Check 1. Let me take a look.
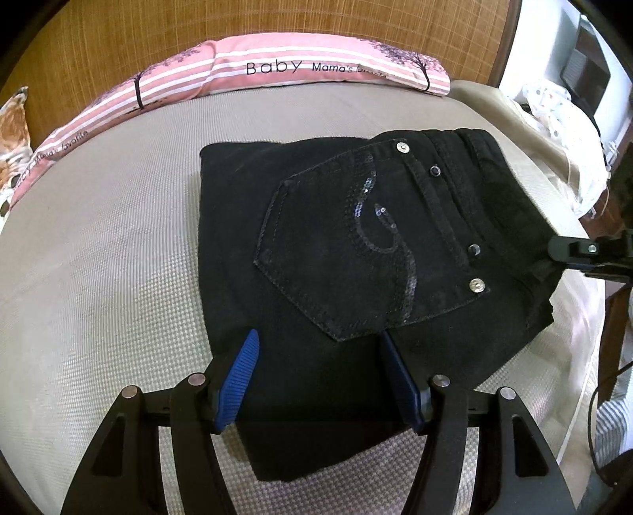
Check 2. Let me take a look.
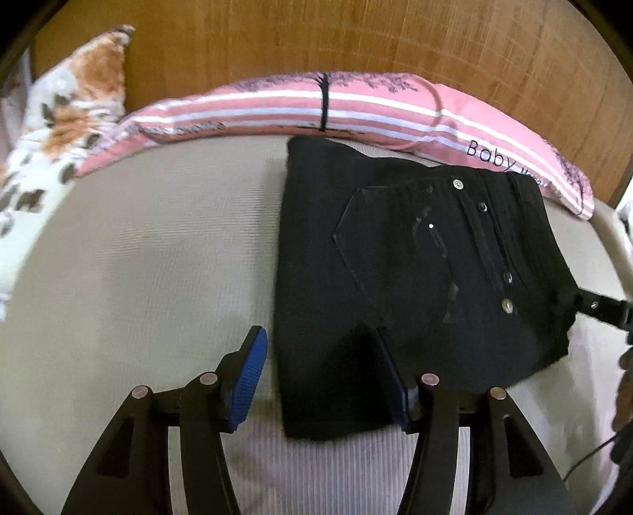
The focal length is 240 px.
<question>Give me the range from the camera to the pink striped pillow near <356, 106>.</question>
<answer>231 mm.</answer>
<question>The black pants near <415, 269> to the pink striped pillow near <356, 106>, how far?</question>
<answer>203 mm.</answer>
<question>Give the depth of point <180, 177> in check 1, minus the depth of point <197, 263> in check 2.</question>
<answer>35 mm.</answer>
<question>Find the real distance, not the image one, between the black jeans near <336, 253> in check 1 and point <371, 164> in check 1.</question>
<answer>69 mm.</answer>
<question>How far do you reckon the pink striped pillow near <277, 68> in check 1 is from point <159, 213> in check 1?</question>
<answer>316 mm.</answer>
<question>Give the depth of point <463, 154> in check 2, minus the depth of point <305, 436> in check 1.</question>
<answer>155 mm.</answer>
